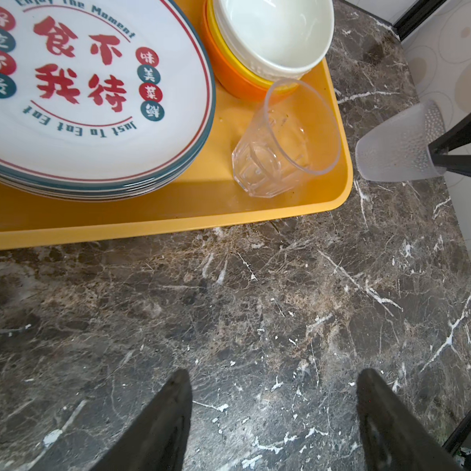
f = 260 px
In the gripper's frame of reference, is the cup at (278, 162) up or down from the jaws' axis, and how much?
up: 4.1 centimeters
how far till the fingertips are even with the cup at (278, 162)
about 15.9 centimeters
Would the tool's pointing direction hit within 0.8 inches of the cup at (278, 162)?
no
